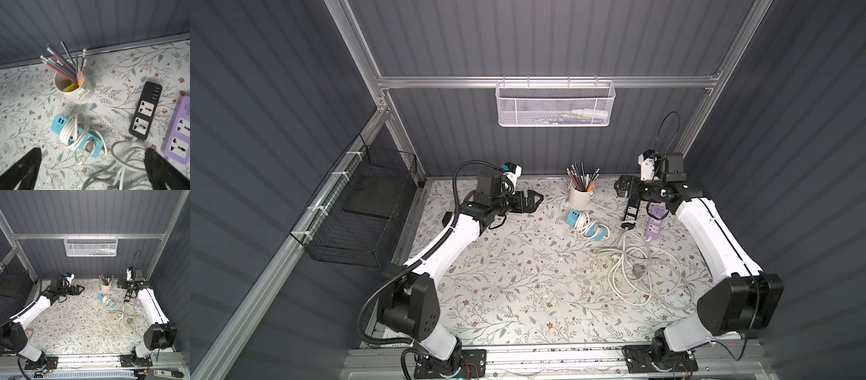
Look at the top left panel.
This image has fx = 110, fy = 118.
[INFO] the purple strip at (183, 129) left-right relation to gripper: right
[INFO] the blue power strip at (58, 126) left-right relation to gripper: left
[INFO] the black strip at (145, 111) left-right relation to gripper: right
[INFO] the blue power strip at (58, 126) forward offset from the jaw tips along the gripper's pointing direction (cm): 17.7
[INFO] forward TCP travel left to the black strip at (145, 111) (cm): 18.6
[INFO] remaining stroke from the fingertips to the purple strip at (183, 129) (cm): 13.9
